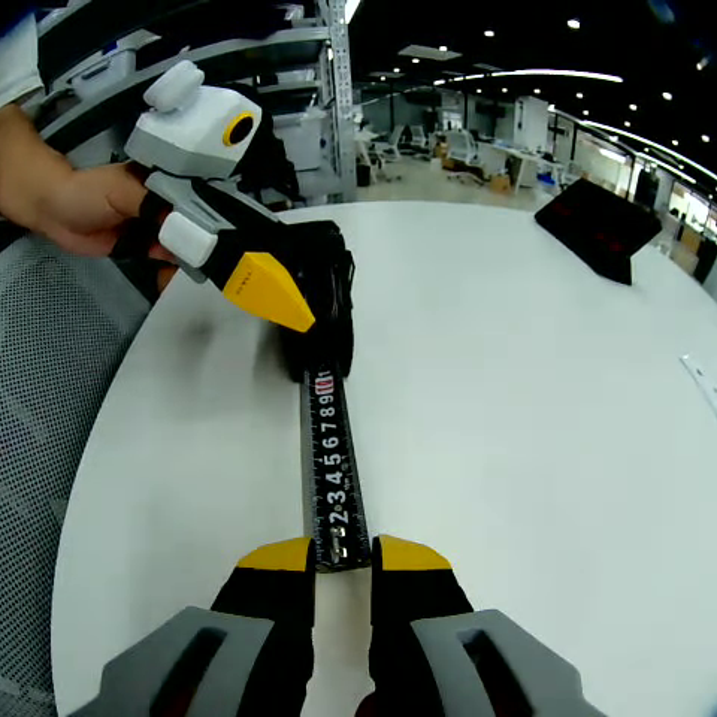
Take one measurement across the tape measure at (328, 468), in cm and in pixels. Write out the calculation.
True size ≈ 2.4 cm
Edge pixels: (304, 473), (354, 464)
Apparent size = √((354 − 304)² + (473 − 464)²) = 51 px
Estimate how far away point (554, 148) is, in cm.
324.8
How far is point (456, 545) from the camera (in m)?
0.13
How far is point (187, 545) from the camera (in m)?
0.13
